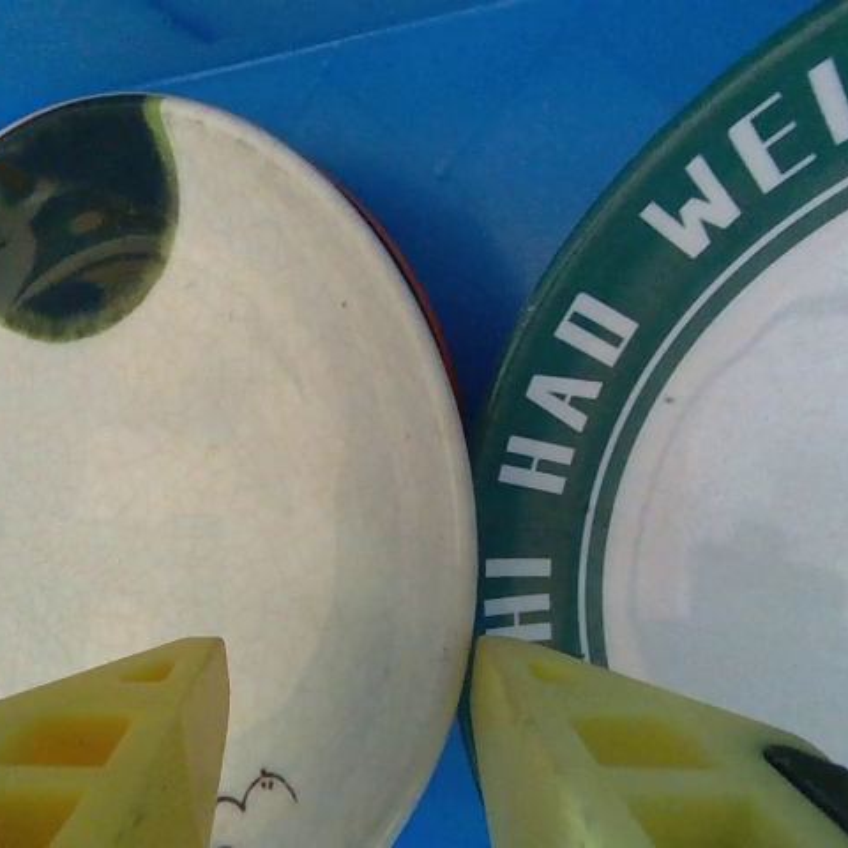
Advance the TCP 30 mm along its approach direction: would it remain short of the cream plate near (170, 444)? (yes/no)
Yes

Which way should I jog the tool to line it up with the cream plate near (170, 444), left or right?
The cream plate near (170, 444)? left.

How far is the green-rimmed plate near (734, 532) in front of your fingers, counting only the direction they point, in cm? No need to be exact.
Estimated 2 cm.

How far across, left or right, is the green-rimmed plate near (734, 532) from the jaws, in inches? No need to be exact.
2 in right, more or less.

